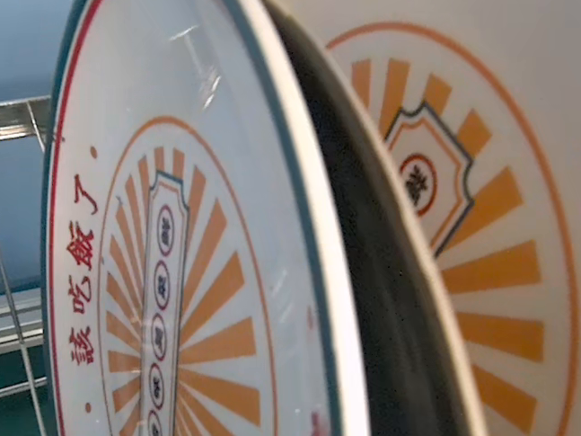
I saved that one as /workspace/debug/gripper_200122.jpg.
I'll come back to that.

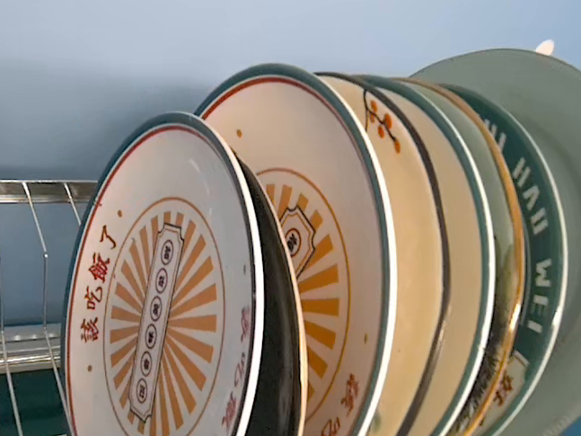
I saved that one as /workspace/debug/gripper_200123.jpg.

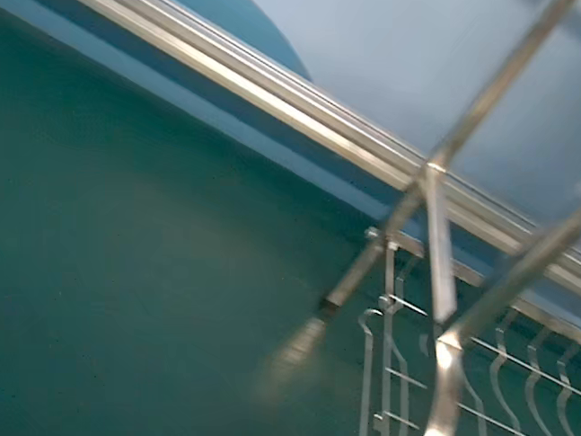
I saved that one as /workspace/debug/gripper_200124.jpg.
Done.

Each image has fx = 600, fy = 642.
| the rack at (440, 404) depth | 26 cm |
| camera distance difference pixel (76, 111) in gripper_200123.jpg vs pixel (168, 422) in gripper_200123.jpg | 23 cm |
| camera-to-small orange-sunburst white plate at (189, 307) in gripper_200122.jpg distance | 13 cm |
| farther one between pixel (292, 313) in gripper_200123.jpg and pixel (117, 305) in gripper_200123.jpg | pixel (117, 305) in gripper_200123.jpg |
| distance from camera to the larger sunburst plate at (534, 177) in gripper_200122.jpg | 10 cm |
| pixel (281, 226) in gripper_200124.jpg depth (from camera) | 53 cm |
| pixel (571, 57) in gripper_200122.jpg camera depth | 9 cm |
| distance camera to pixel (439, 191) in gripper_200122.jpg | 12 cm |
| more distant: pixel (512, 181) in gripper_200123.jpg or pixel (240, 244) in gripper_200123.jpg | pixel (512, 181) in gripper_200123.jpg |
